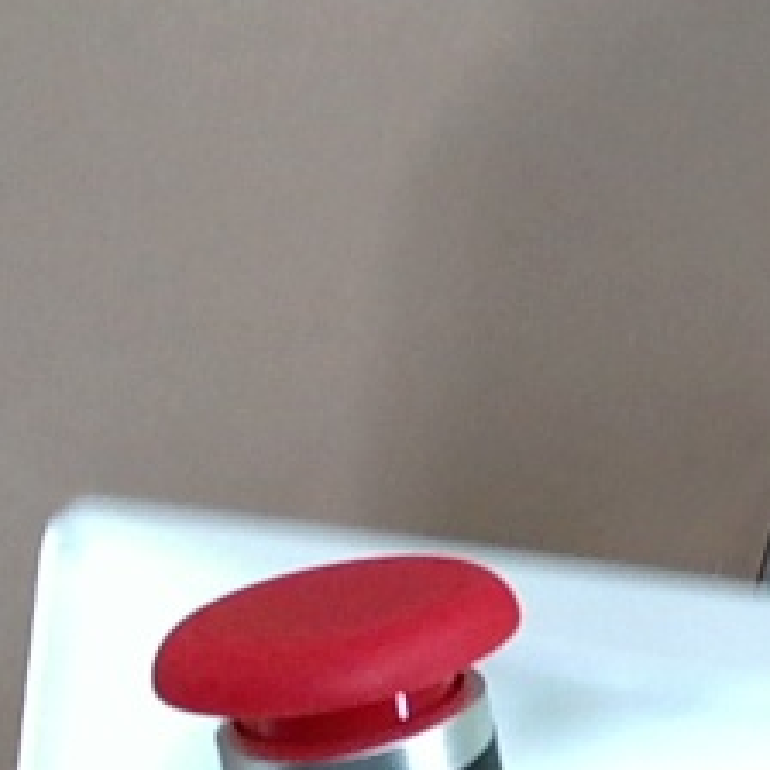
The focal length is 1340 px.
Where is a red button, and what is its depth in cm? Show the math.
Location: (345, 654)
Edges: (169, 700), (516, 613)
Size in pixels = sqrt((516 - 169)^2 + (700 - 613)^2) = 358 px
Real size ≈ 3.8 cm
Distance = focal length * real size / size in pixels = 1340 * 3.8 / 358 = 14.2 cm
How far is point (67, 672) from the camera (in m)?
0.209
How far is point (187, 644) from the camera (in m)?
0.143
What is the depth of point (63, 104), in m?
0.341
